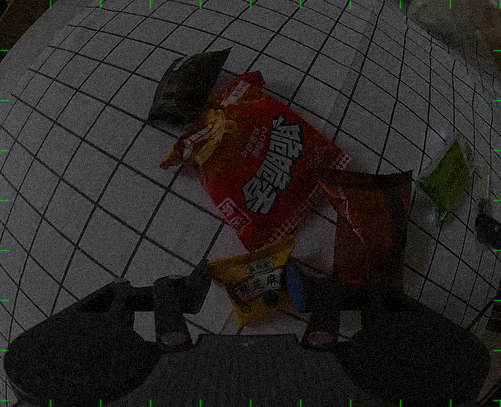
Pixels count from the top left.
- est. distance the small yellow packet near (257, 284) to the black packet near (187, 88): 13.5 centimetres
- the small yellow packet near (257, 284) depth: 14.0 centimetres
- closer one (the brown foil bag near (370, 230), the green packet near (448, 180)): the brown foil bag
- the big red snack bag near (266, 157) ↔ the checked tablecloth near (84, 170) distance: 14.7 centimetres
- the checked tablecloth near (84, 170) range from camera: 17.0 centimetres
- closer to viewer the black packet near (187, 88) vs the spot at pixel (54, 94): the black packet near (187, 88)
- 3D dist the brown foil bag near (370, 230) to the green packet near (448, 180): 12.9 centimetres
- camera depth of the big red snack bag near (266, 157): 15.4 centimetres
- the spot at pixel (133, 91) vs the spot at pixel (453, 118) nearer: the spot at pixel (133, 91)
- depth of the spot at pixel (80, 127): 17.5 centimetres
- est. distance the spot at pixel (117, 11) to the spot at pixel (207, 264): 30.7 centimetres
